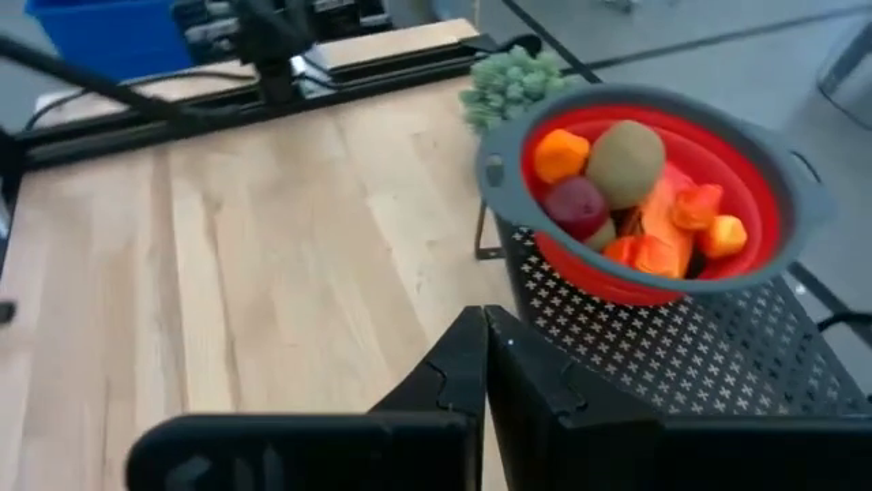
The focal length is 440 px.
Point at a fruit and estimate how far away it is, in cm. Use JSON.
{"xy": [626, 161], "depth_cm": 30.1}
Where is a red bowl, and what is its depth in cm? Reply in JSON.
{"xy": [497, 184], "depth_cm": 29.6}
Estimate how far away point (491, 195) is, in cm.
29.1
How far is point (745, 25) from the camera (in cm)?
262.6
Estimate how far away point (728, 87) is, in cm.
221.7
